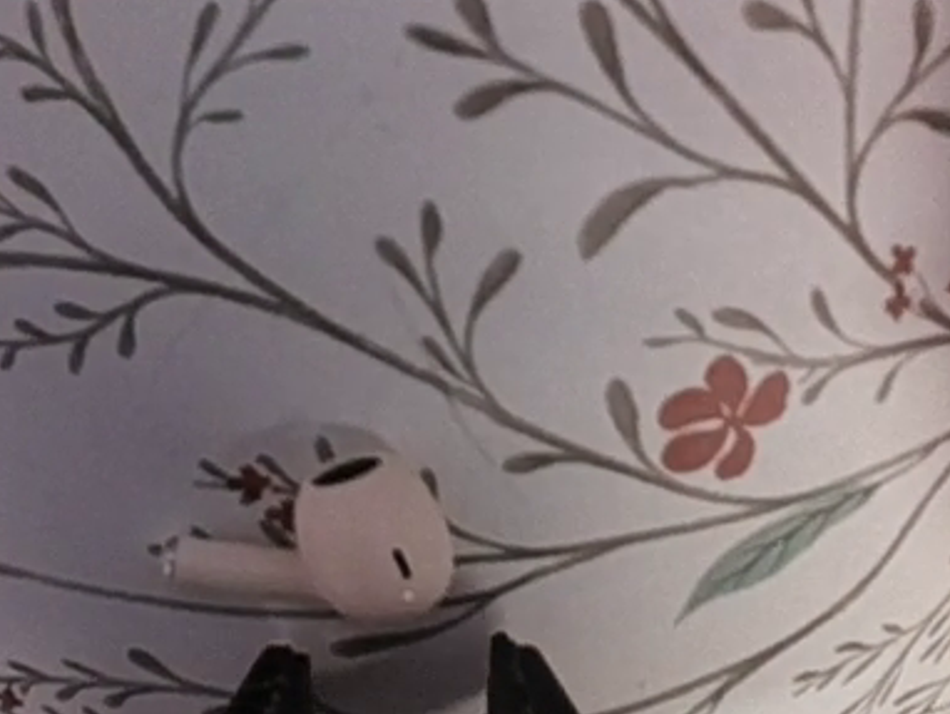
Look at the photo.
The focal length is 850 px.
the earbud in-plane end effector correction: Left 0.3 cm, up 2.6 cm.
